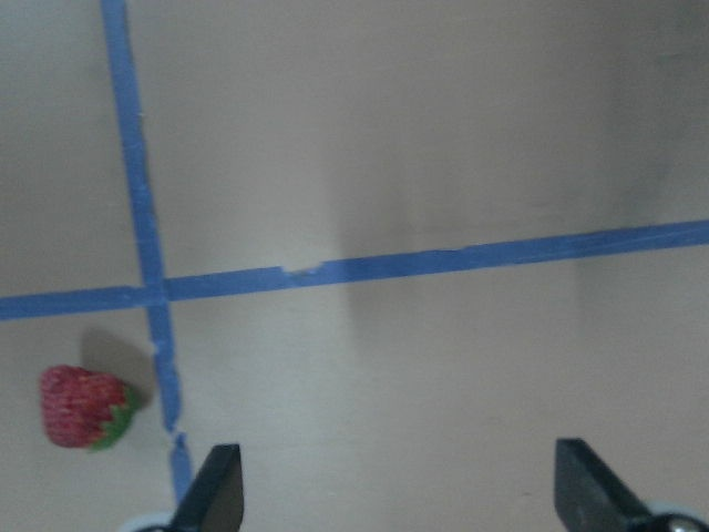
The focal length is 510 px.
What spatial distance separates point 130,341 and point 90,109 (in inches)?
3.78

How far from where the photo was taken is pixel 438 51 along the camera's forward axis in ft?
0.65

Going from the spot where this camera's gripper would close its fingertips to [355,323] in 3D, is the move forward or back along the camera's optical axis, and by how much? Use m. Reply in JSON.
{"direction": "forward", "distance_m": 0.055}

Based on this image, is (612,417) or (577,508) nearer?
(577,508)

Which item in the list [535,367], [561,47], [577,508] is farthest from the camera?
[535,367]

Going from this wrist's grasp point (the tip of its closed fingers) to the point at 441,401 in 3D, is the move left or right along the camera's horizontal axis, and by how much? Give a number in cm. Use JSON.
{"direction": "right", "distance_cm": 2.4}

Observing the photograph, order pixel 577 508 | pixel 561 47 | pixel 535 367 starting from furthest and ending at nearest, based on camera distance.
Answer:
pixel 535 367
pixel 561 47
pixel 577 508

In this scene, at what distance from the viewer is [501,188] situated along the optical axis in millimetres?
205

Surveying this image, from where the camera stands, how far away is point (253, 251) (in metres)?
0.21

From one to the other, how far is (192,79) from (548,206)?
0.15m

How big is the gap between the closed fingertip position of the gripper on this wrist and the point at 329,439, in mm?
70

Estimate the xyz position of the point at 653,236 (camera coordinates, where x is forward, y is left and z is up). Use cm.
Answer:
(20.7, -12.0, 1.3)

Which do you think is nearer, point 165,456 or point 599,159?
point 599,159

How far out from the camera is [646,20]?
194 millimetres

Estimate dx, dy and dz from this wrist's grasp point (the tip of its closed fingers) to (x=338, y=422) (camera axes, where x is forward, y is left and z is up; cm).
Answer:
(6.2, 2.0, -0.9)

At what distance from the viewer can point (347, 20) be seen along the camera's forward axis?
0.20m

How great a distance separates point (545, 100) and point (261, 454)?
18.9cm

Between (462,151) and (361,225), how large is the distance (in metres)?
0.05

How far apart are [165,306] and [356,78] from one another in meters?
0.12

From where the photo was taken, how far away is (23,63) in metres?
0.20

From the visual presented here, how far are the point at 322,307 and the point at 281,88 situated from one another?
0.292 ft

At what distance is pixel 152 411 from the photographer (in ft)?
0.73

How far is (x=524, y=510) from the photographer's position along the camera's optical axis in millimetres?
228

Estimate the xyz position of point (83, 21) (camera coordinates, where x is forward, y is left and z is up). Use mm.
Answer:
(198, 106, 95)

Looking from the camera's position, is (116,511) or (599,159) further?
(116,511)

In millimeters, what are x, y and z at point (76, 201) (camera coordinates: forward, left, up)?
(209, 114, 27)

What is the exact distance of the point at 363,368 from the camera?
8.60 inches
